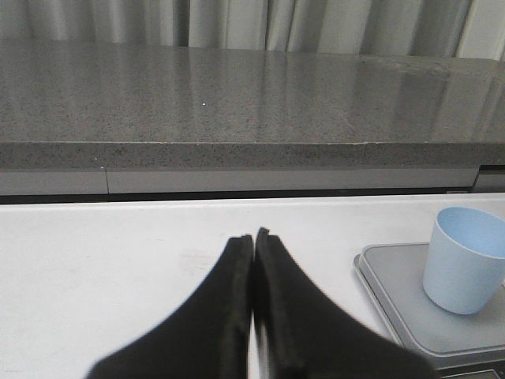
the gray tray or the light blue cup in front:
the light blue cup
